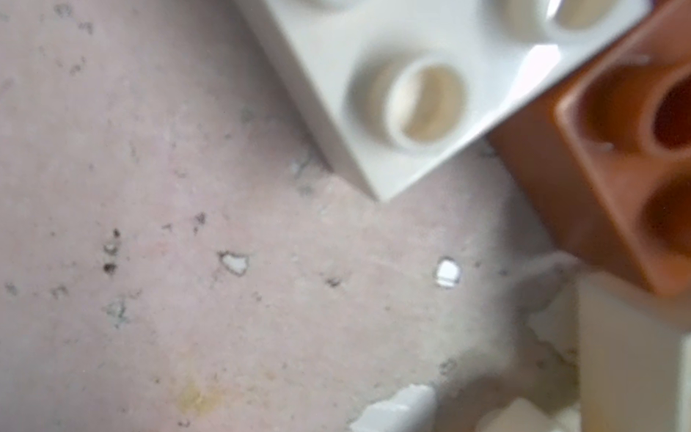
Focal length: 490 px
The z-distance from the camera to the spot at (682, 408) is 8 centimeters.
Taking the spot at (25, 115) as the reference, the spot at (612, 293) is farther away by 3 centimeters.
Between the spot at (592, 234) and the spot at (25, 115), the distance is 8 centimeters.
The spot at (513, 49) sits 6 centimeters from the camera.
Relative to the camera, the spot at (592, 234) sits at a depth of 8 centimeters.
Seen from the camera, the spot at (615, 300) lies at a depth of 9 centimeters.
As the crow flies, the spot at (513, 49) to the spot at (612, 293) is 4 centimeters.
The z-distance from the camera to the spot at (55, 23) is 6 centimeters.
